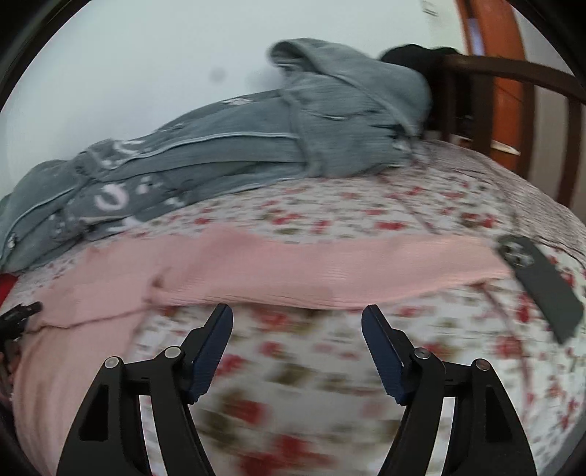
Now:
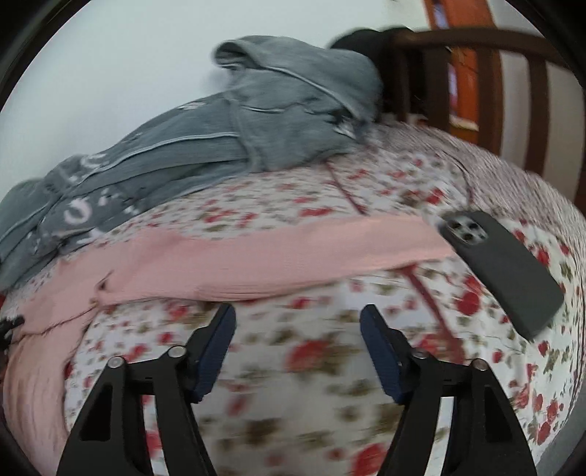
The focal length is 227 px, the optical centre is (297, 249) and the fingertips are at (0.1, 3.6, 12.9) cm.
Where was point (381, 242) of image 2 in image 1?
[458, 260]
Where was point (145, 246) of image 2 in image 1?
[207, 243]
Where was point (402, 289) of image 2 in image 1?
[480, 301]
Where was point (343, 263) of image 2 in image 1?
[433, 276]
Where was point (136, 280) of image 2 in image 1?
[198, 280]
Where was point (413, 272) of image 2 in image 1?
[485, 288]
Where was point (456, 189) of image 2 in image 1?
[503, 214]
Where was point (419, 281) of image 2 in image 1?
[490, 295]
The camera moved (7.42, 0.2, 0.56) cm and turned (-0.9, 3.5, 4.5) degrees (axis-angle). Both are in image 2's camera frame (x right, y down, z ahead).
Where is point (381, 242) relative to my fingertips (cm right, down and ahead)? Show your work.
Same point in image 1: (458, 260)
Lens distortion: too large to triangulate
Estimated depth ~ 18.6 cm
Right of the camera ~ 7.3 cm
Down from the camera ~ -0.6 cm
Offset = (right, down, depth) - fingertips = (7.3, -0.6, 18.6) - (0.1, 3.6, 12.9) = (7.2, -4.2, 5.7) cm
Between the fingers? no
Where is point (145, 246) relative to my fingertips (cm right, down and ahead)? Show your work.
Same point in image 1: (207, 243)
Lens distortion: too large to triangulate
Estimated depth ~ 21.9 cm
Right of the camera ~ -17.5 cm
Down from the camera ~ -0.3 cm
Offset = (right, down, depth) - fingertips = (-17.5, -0.3, 21.9) - (0.1, 3.6, 12.9) = (-17.6, -3.9, 9.0) cm
Between the fingers? no
